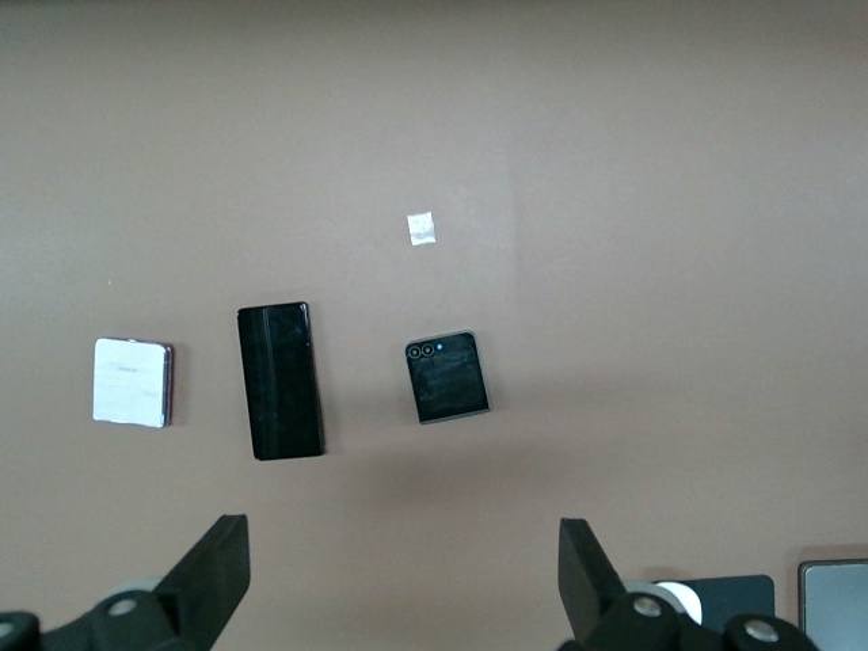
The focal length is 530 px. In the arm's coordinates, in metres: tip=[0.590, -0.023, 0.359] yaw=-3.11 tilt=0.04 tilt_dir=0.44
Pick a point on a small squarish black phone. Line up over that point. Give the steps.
Small squarish black phone: at (444, 366)
Spot straight below the gripper: (442, 356)
Gap right in the image ≈ 0.001 m
Gap up in the image ≈ -0.010 m
Image right, in the arm's axes = (cos(yaw), sin(yaw)) = (cos(-3.11), sin(-3.11)) = (-1.000, -0.032)
Image up, in the arm's axes = (-sin(yaw), cos(yaw)) = (0.032, -1.000)
Move = gap right × image right + gap up × image up = 0.001 × (-1.000, -0.032) + (-0.010) × (0.032, -1.000) = (-0.001, 0.010) m
Target = tip + move = (0.590, -0.023) + (-0.001, 0.010) = (0.589, -0.013) m
Distance to move = √((-0.001)² + 0.010²) = 0.010 m
Already lined up (within 0.02 m)? 0.010 < 0.02, so yes
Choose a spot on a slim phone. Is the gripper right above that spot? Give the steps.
Slim phone: at (285, 412)
Spot straight below the gripper: (442, 356)
Gap right in the image ≈ -0.158 m
Gap up in the image ≈ -0.054 m
Image right, in the arm's axes = (cos(yaw), sin(yaw)) = (cos(-3.11), sin(-3.11)) = (-1.000, -0.032)
Image up, in the arm's axes = (-sin(yaw), cos(yaw)) = (0.032, -1.000)
Move = gap right × image right + gap up × image up = -0.158 × (-1.000, -0.032) + (-0.054) × (0.032, -1.000) = (0.156, 0.059) m
Target = tip + move = (0.590, -0.023) + (0.156, 0.059) = (0.746, 0.036) m
Distance to move = √(0.156² + 0.059²) = 0.167 m
Lined up (within 0.02 m)? 0.167 ≥ 0.02, so no
